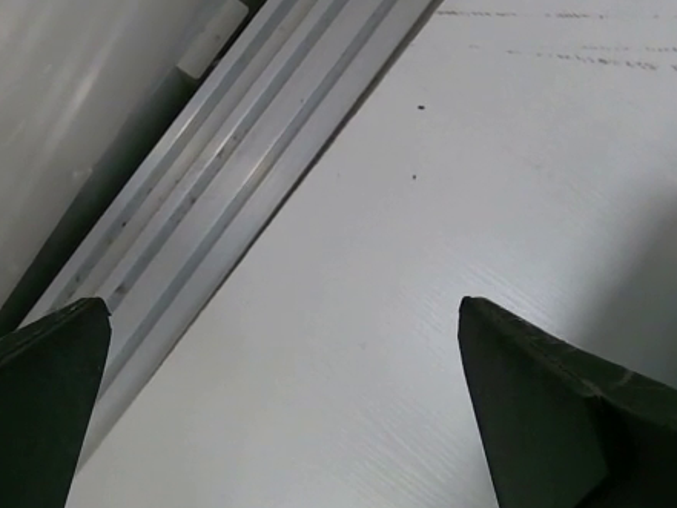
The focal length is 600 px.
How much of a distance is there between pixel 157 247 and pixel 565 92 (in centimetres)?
31.5

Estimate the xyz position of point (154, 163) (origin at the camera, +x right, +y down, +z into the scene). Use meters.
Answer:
(-0.140, -0.069, 0.446)

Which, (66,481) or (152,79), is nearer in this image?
(66,481)

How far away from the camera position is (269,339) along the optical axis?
0.415 m

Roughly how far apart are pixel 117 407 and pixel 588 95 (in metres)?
0.402

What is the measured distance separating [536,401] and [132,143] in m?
0.440

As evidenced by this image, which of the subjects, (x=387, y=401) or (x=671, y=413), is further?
(x=387, y=401)

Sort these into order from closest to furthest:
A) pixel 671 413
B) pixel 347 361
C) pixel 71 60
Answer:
1. pixel 671 413
2. pixel 71 60
3. pixel 347 361

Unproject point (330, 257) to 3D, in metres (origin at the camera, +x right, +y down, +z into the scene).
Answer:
(-0.006, 0.002, 0.421)

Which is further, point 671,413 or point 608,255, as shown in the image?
point 608,255

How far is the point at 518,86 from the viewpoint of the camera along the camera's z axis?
1.431ft

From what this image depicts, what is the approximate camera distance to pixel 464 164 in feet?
1.414

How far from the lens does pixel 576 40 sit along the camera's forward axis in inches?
17.32

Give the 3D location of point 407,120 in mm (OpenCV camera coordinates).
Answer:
(49, -95, 430)

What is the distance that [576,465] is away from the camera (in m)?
0.087

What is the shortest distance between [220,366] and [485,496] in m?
0.203

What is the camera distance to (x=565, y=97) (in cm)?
43.8

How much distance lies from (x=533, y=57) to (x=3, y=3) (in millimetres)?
344

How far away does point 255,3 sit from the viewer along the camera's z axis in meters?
0.544

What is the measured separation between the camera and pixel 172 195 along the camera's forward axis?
434mm

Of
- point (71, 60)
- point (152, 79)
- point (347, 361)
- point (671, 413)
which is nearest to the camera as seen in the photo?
point (671, 413)

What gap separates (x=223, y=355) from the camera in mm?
413

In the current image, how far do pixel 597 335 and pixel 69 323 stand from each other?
390mm
